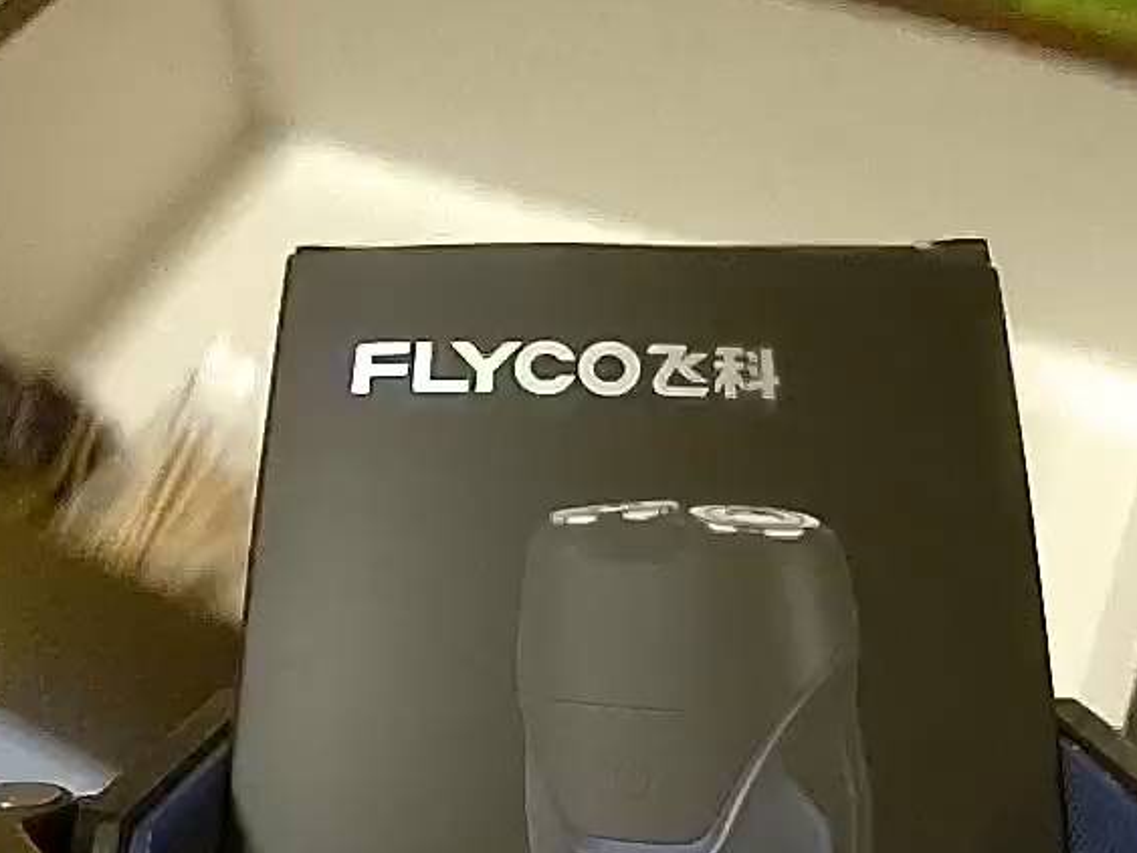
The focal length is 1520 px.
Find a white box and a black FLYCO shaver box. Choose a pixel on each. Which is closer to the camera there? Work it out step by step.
White box: at (253, 69), depth ≈ 51.8 cm
Black FLYCO shaver box: at (647, 752), depth ≈ 11.6 cm
Compare the depths: 11.6 < 51.8
Answer: black FLYCO shaver box
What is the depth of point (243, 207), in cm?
50.9
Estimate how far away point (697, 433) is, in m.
0.131
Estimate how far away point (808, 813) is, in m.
0.113
